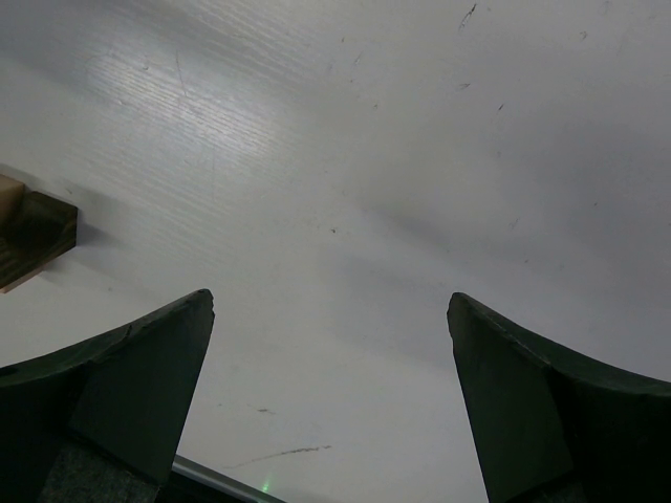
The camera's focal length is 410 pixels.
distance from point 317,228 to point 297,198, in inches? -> 0.8 inches
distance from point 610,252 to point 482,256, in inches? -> 2.5 inches
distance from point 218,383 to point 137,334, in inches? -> 8.5 inches
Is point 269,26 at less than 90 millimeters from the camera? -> no
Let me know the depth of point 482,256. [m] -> 0.225 meters
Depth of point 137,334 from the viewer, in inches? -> 3.9 inches
